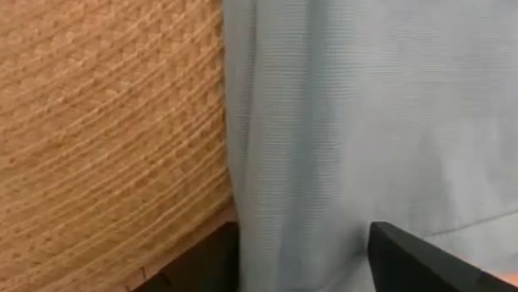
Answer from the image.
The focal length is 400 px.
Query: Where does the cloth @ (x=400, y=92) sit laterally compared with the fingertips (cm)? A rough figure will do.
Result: 3 centimetres to the right
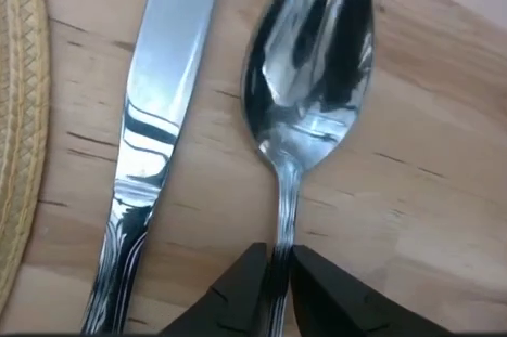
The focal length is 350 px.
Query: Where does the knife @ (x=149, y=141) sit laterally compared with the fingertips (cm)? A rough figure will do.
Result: 4 centimetres to the left
